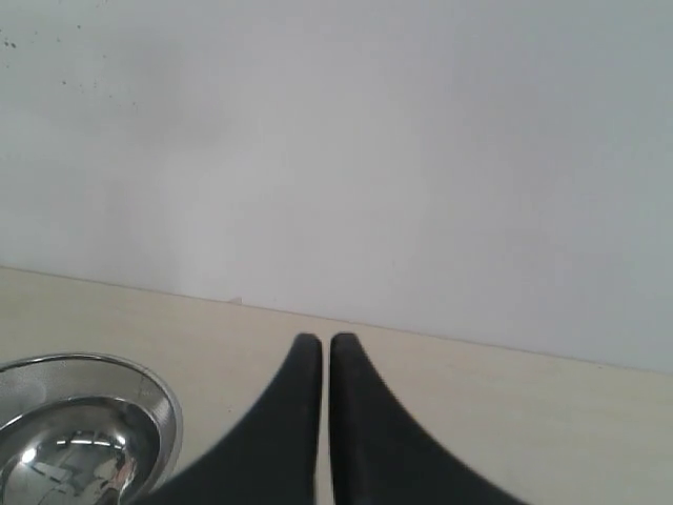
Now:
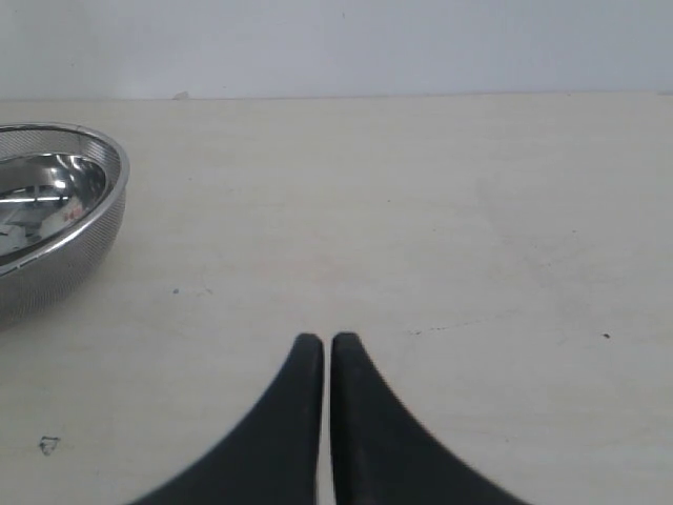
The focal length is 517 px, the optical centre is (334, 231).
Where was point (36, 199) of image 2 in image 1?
[93, 442]
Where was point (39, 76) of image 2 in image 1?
[115, 264]
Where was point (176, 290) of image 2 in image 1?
out of view
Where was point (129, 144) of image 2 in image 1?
[181, 354]
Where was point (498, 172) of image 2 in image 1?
[526, 457]
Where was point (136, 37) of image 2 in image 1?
[208, 249]
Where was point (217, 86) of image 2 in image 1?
[269, 297]
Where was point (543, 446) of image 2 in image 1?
out of view
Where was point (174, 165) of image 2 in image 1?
[218, 389]
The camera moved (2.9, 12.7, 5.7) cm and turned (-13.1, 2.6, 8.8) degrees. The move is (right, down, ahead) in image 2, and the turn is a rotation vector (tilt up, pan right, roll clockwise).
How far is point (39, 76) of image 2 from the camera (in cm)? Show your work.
Match in image 1: (115, 264)
Lens distortion: small
With the camera's turn undone = (115, 264) rotated by (13.1, -2.6, -8.8) degrees = (84, 181)
Shift in y = 181 - 76 = 105 px
Pixels from centre = 181 - 231 = -50 px
Depth = (focal length × move down - pixels from centre × move ahead) / shift = (517 × 12.7 - (-50) × 5.7) / 105 = (6565.9 - (-285)) / 105 = 6850.9 / 105 = 65.2 cm
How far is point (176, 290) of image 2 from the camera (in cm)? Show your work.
Match in image 1: out of view, so can't triangulate
Depth by eye ≈ 38.2 cm
